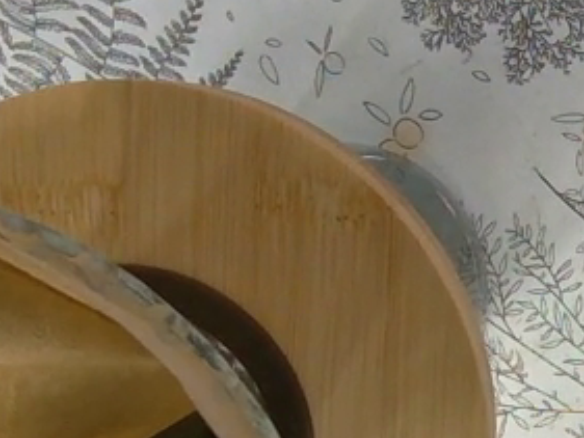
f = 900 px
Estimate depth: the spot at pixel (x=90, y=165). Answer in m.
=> 0.156
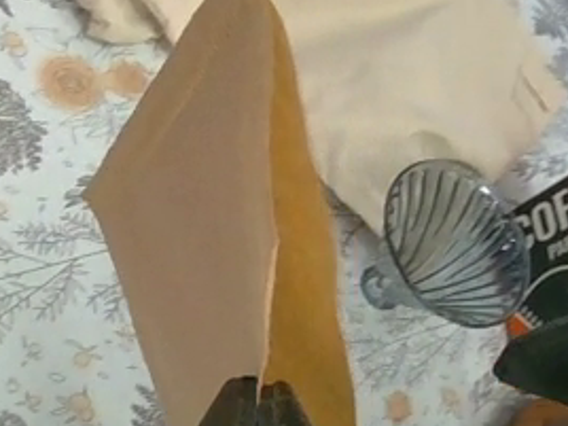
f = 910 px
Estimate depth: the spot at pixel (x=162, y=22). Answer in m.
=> 0.597
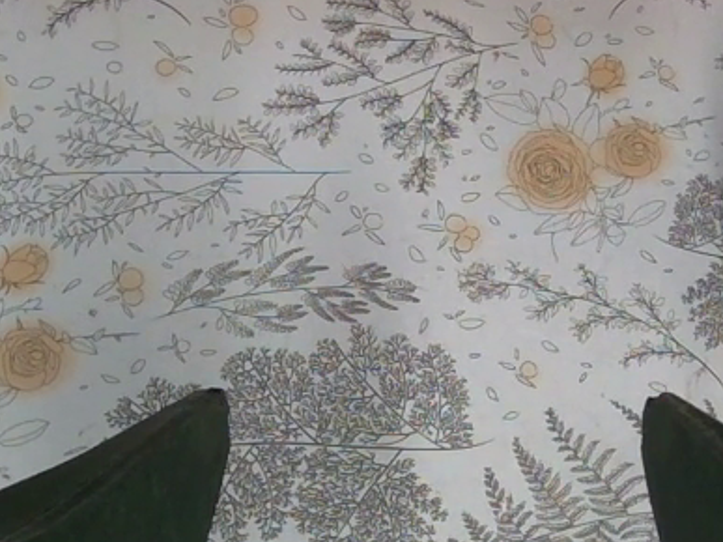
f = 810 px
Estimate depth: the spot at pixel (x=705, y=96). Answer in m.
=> 0.372
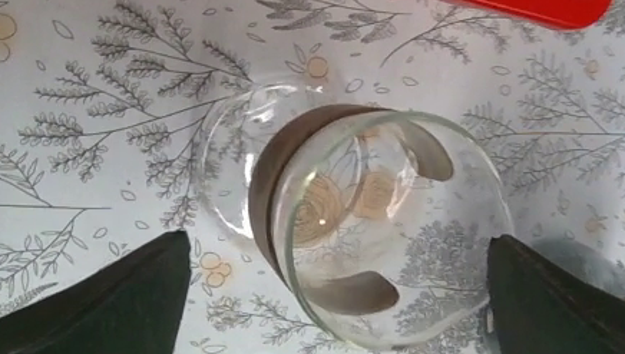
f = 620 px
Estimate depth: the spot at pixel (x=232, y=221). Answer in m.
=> 0.302
